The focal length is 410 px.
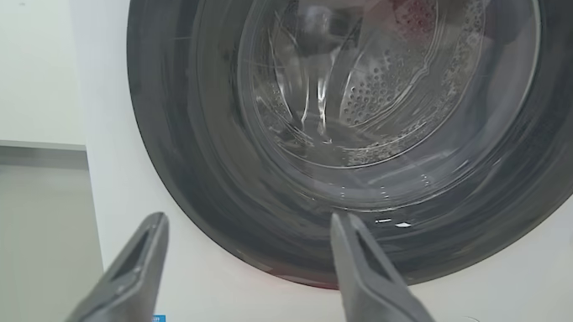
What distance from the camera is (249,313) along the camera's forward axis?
1.685 ft

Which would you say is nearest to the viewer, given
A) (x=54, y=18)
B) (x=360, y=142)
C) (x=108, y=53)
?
(x=108, y=53)

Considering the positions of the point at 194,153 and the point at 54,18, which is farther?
the point at 54,18

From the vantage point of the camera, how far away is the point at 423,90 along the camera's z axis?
48.0 cm

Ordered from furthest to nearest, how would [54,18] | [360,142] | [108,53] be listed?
[54,18]
[360,142]
[108,53]

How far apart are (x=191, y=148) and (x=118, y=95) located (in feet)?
0.280

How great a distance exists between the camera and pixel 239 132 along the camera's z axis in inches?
16.30

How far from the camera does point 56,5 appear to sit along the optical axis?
0.980m

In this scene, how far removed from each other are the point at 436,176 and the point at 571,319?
60.3cm

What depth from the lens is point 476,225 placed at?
47.9cm

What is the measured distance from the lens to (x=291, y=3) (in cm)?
39.2

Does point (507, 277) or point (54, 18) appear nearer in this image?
point (507, 277)

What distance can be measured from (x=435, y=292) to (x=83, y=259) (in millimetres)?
670

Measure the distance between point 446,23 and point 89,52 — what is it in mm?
349

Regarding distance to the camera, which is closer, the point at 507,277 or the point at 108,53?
the point at 108,53

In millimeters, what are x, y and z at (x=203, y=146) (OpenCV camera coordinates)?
(-80, -14, 398)

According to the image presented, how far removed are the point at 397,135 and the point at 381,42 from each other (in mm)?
108

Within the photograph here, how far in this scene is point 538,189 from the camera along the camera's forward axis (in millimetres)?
472

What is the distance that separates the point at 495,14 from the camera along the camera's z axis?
435 millimetres

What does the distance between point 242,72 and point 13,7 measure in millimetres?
900

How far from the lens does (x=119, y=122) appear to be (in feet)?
1.308

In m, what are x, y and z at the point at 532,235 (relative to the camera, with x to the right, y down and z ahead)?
(0.299, 0.092, 0.516)

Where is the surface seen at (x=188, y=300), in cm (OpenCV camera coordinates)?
(-12.3, 17.8, 49.6)
